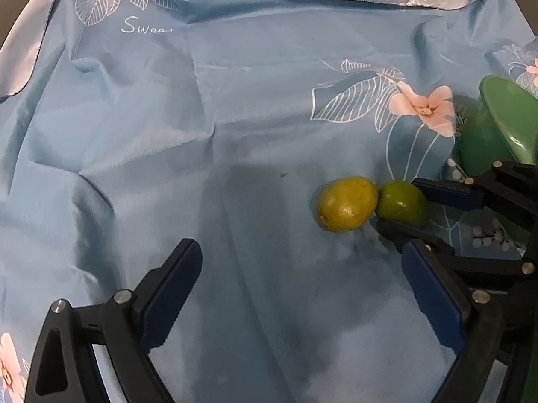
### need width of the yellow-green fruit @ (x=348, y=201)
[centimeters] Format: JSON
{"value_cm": 4.0}

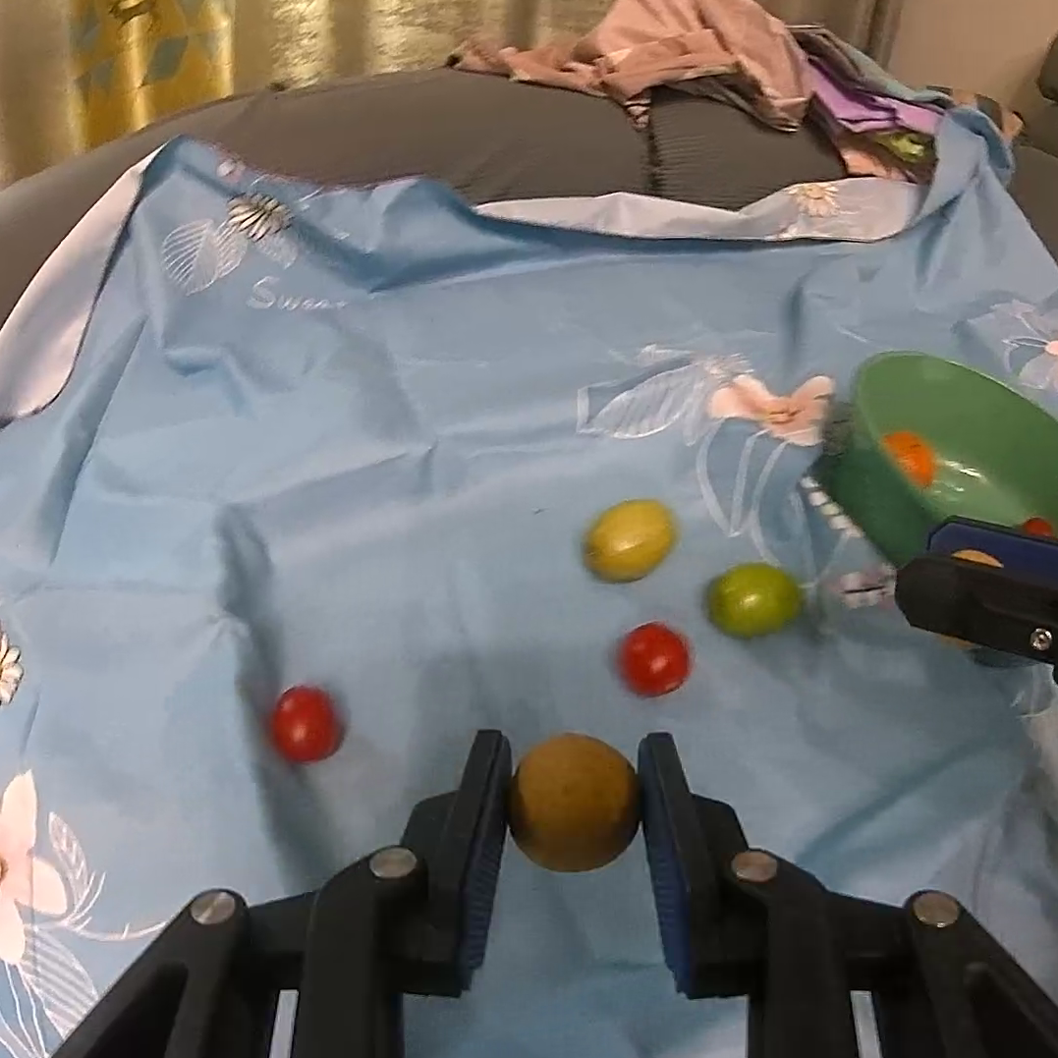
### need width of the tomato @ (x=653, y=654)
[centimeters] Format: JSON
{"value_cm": 2.9}

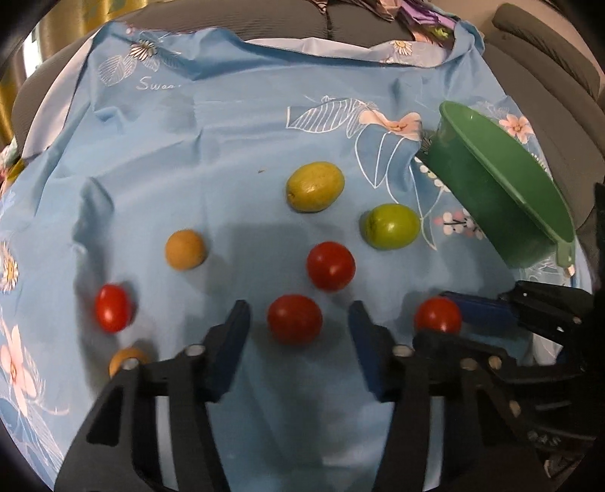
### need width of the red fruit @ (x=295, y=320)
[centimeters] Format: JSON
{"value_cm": 2.8}

